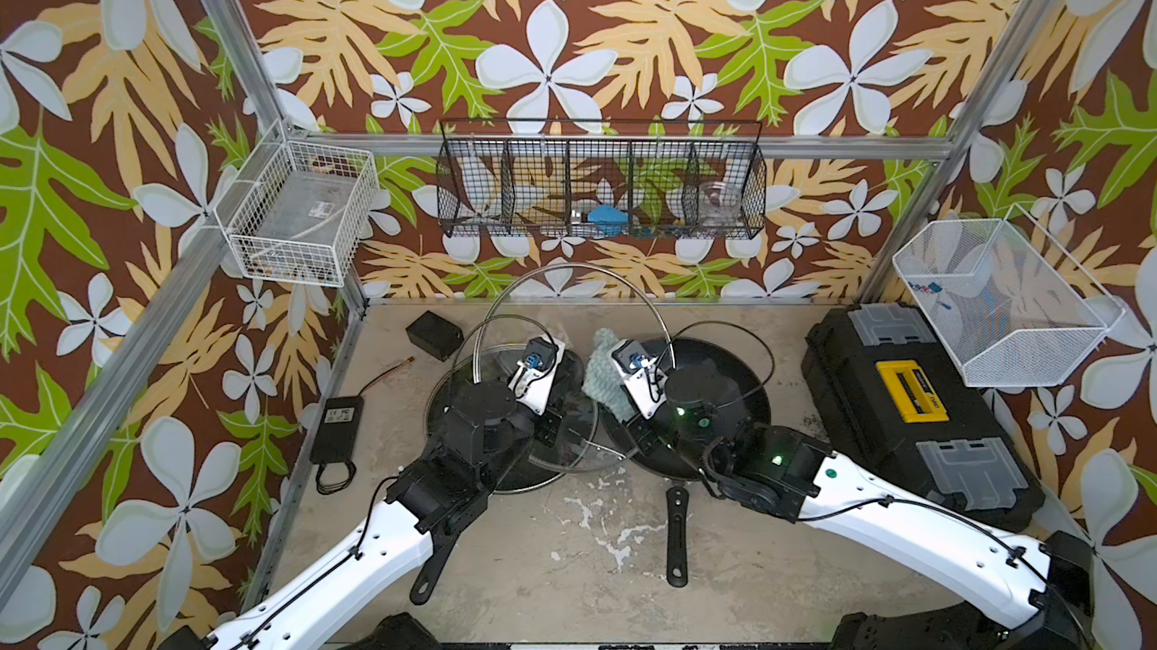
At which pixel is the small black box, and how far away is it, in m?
(446, 337), 1.116 m
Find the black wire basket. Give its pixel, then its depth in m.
(635, 180), 0.996 m
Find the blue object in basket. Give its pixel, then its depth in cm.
(610, 219), 95.2 cm
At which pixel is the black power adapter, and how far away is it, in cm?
(338, 431), 100.1 cm
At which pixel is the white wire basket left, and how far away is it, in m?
(299, 211), 0.871 m
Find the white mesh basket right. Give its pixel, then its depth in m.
(1012, 308), 0.832 m
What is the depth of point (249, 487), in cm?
86.9
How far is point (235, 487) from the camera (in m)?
0.831
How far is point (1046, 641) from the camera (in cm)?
39.1
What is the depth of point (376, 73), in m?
0.872
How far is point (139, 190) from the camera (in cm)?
64.2
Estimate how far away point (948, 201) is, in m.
0.993
